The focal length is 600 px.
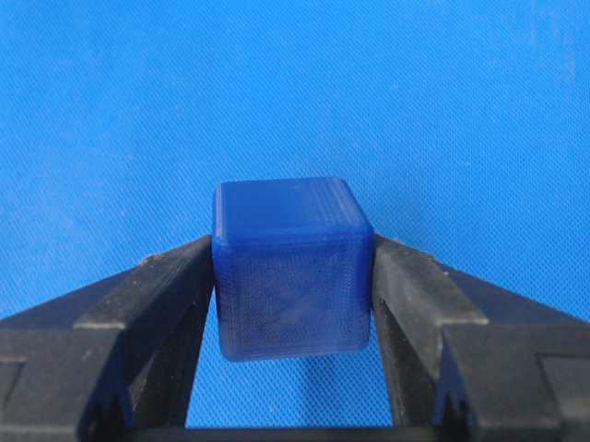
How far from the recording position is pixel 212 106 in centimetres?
22.9

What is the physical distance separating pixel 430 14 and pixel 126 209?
0.143 meters

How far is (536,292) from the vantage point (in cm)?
20.5

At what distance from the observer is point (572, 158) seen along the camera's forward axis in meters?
0.221

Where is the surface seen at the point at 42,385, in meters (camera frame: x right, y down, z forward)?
(-0.028, 0.018, 0.068)

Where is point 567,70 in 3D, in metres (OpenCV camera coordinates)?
(0.108, -0.062, 0.233)

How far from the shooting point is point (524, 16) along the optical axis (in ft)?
0.792

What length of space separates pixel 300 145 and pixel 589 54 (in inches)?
4.74

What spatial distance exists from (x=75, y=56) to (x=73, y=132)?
0.110 ft

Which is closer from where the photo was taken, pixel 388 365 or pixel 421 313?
pixel 421 313

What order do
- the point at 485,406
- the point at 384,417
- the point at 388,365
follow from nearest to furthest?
the point at 485,406
the point at 388,365
the point at 384,417

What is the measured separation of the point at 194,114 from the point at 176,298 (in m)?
0.134

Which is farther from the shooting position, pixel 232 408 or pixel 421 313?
pixel 232 408

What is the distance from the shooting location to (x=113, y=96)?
0.231m

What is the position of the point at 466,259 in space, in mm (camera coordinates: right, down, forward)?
(61, 10, 210)

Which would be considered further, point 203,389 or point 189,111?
point 189,111

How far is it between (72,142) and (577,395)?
201 mm

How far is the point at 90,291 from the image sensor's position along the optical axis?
0.096m

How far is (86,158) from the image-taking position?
0.729ft

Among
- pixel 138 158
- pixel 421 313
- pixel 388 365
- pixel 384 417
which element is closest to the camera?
pixel 421 313

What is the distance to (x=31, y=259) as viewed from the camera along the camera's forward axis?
210 mm

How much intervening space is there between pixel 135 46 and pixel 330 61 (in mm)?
77

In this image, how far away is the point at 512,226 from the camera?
213mm
